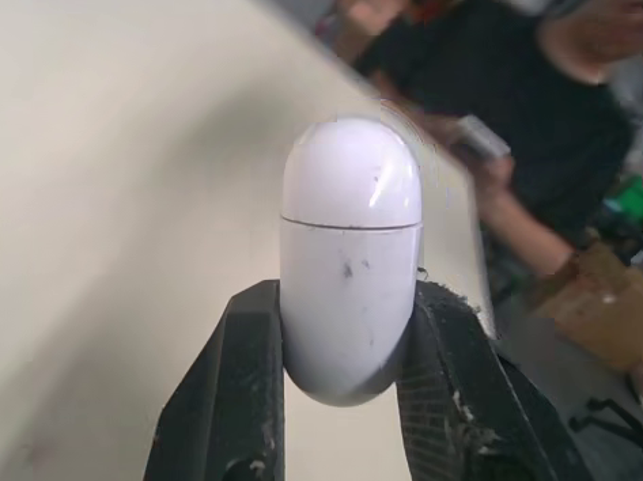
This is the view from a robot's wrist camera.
gripper opening for the earbud case at pixel column 351, row 254 (cm) ... 2.0
estimated depth of the earbud case at pixel column 351, row 254 (cm) ... 7.3
the earbud case at pixel column 351, row 254 measured length (cm) ... 4.3
